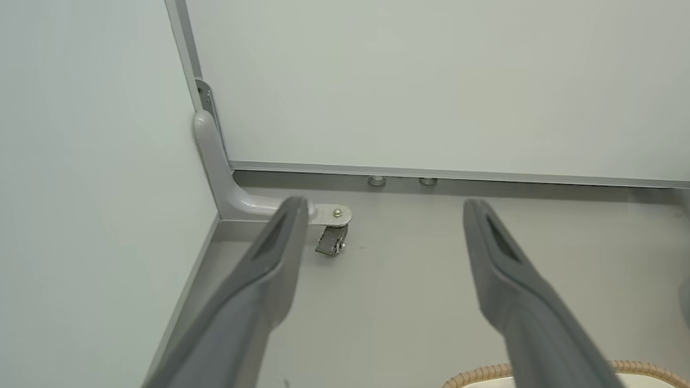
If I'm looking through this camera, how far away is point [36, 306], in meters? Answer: 0.284 m from the camera.
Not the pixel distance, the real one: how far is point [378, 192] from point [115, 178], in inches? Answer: Close to 20.1 in.
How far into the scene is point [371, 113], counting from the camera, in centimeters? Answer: That's 64.2 cm.
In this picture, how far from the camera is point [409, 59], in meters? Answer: It's 0.577 m away.
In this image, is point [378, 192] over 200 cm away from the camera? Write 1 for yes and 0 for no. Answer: 0
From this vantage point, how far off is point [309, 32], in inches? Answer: Roughly 22.1 in from the viewpoint.
